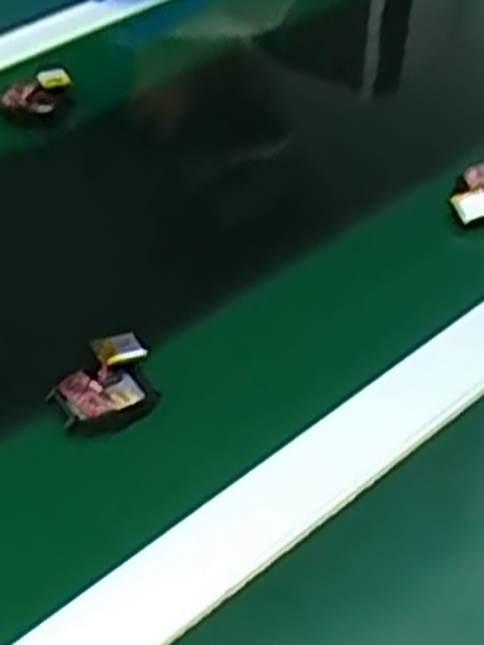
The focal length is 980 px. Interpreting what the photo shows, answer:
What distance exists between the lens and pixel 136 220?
1.757 metres

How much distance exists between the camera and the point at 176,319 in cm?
190.5

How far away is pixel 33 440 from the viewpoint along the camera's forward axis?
446 mm

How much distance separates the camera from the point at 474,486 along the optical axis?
1.405 feet

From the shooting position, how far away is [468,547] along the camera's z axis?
0.402 metres

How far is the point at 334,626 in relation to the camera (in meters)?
0.374

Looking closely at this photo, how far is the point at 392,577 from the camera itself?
38.9 centimetres

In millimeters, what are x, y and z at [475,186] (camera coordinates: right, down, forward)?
(133, -75, 598)

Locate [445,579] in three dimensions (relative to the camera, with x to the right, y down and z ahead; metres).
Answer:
(0.082, 0.104, 0.392)

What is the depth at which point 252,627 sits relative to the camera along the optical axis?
0.370m

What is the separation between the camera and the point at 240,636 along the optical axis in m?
0.367

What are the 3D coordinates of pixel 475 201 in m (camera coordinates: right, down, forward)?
(0.129, -0.064, 0.578)
